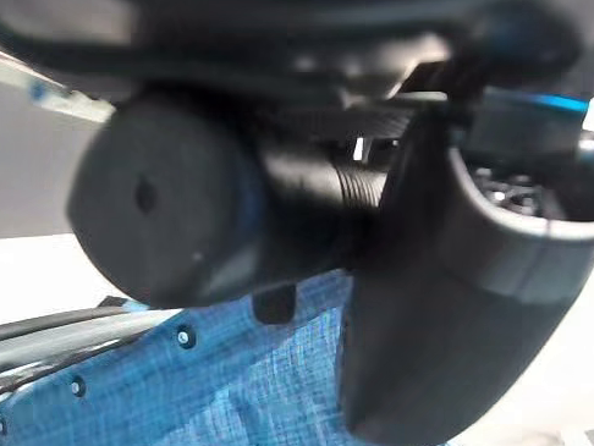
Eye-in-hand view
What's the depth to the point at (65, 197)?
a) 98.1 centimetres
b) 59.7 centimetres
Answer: b
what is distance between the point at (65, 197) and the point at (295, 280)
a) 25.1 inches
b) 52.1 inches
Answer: a
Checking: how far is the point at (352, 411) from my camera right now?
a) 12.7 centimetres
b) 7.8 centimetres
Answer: b
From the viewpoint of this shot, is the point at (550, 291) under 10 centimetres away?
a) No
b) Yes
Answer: b
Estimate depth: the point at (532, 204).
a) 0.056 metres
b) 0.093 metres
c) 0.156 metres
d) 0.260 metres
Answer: a
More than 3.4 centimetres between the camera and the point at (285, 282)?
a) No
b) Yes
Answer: b
